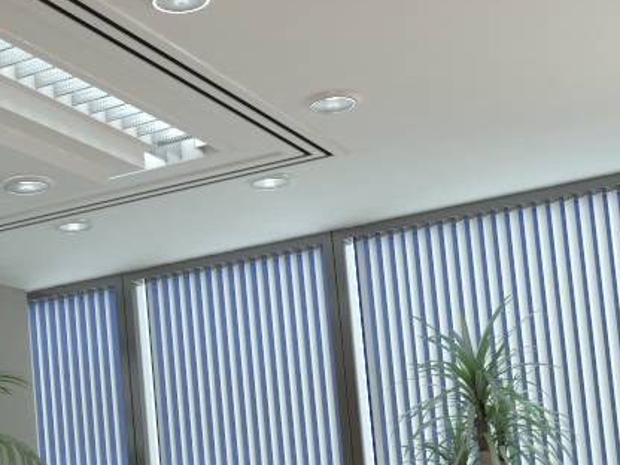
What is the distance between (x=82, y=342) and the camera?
896cm

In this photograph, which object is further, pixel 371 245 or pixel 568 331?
pixel 371 245

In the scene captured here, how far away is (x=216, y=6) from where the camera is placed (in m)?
4.83

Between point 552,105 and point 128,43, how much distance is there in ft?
7.12

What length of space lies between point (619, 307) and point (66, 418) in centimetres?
375

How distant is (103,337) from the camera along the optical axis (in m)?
8.90

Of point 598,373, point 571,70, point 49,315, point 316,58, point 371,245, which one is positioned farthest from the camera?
point 49,315

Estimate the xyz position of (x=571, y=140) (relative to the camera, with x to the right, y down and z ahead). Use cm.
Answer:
(132, -45, 684)

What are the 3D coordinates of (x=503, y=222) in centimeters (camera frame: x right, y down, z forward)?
(113, -5, 784)

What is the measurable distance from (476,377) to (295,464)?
1.89m

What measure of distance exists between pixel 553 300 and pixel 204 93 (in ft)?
9.44

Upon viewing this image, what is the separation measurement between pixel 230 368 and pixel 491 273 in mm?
1816

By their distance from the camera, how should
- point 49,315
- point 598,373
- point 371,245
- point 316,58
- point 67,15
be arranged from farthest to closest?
point 49,315, point 371,245, point 598,373, point 316,58, point 67,15

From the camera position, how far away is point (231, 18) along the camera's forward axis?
195 inches

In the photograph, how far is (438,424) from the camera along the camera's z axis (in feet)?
25.5

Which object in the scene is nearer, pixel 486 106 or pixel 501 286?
pixel 486 106

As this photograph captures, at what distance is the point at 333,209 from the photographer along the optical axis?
25.2ft

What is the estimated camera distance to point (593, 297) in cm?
754

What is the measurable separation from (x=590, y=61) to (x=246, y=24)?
1.60m

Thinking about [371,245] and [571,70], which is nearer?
[571,70]

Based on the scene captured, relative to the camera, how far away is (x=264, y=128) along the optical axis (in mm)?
6155

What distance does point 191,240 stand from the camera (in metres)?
8.08

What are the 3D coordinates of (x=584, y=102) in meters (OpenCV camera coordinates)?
(1.26, -0.59, 6.26)
